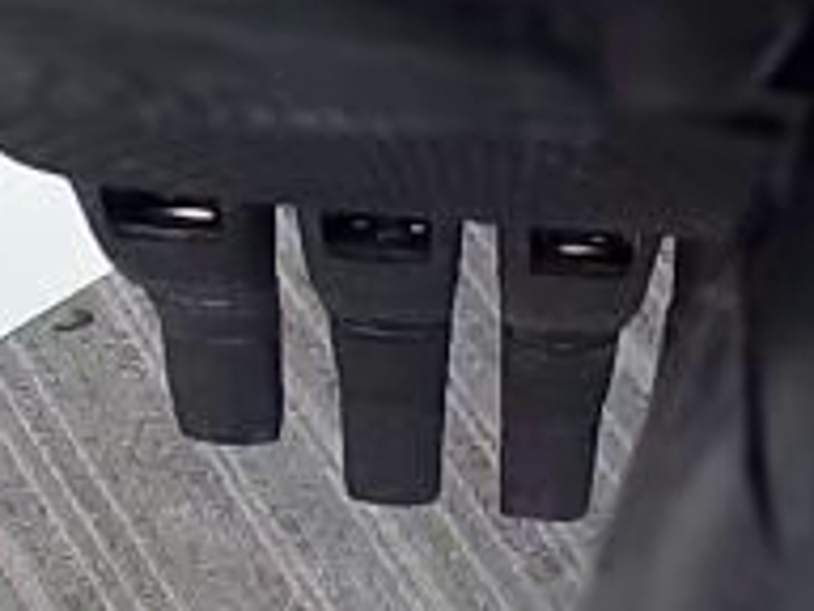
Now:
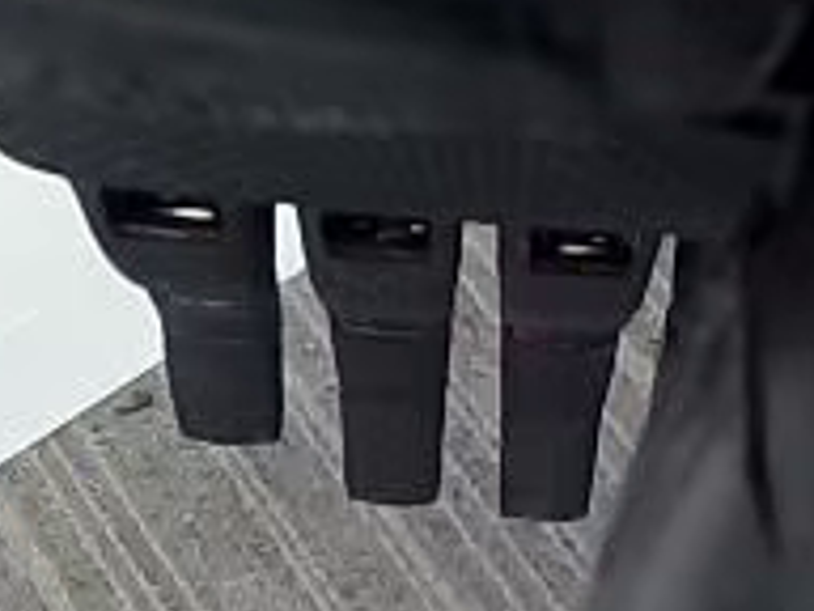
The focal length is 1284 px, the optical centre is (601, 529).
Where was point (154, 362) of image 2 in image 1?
[95, 280]
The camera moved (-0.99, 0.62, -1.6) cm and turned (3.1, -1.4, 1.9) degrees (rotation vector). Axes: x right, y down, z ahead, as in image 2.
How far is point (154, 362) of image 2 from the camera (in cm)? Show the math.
In image 1: (95, 280)
Lens distortion: small
Without the rotation = (95, 280) rotated by (-3.1, 1.4, -1.9) degrees = (128, 369)
Disparity in x = 128 - 154 = -26 px
Pixels from centre = 128 - 601 = -473 px
Depth = (focal length * move right - pixels from centre * move ahead) / disparity = (1284 * (-0.99) - (-473) * (-1.6)) / (-26) = (-1271.16 - 756.8) / (-26) = -2027.96 / (-26) = 78.0 cm
